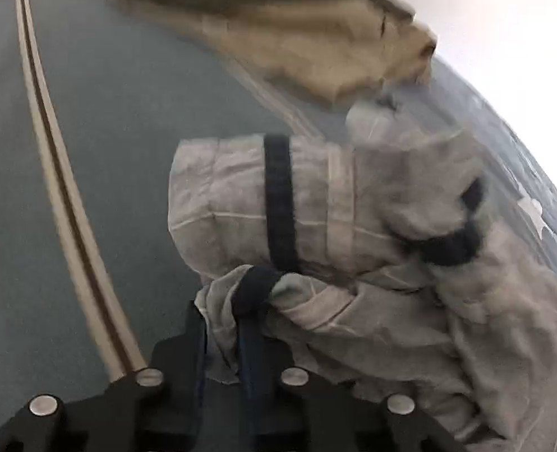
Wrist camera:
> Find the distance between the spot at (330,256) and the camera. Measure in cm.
11.4 cm.
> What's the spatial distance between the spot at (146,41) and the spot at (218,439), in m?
0.315 m.
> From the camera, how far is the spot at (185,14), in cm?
31.9 cm.
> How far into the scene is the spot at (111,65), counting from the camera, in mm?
230 mm.
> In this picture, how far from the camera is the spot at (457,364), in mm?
112 mm.
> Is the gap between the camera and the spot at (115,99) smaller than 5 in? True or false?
False.
